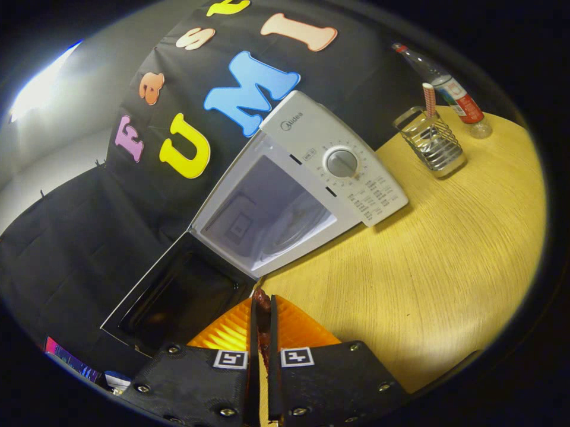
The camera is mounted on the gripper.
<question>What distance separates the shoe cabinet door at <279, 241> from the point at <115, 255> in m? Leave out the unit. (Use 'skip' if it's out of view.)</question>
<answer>skip</answer>
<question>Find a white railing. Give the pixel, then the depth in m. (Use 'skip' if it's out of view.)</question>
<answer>skip</answer>
